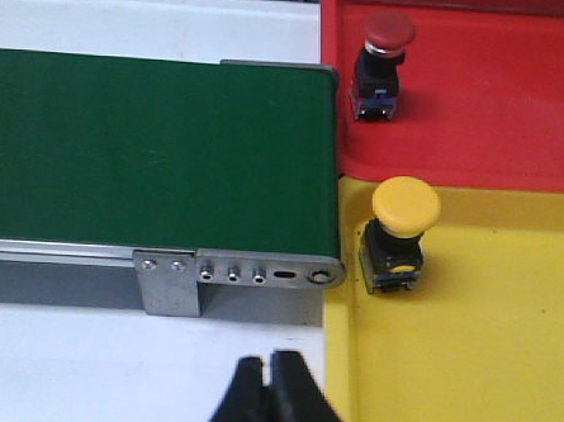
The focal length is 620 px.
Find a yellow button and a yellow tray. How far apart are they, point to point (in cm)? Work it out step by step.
Yellow button: pixel (406, 205), depth ≈ 34.1 cm
Yellow tray: pixel (524, 387), depth ≈ 36.1 cm
Gap across the image ≈ 12.6 cm
Depth gap = 36.1 - 34.1 = 2.0 cm
Distance = sqrt(gap across the image^2 + depth gap^2) = sqrt(12.6^2 + 2.0^2) = 12.8 cm
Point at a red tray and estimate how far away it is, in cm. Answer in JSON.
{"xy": [549, 95], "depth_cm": 50.7}
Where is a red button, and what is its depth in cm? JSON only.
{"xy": [387, 34], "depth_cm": 42.8}
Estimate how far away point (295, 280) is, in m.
0.34
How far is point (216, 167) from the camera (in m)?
0.36
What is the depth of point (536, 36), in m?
0.55
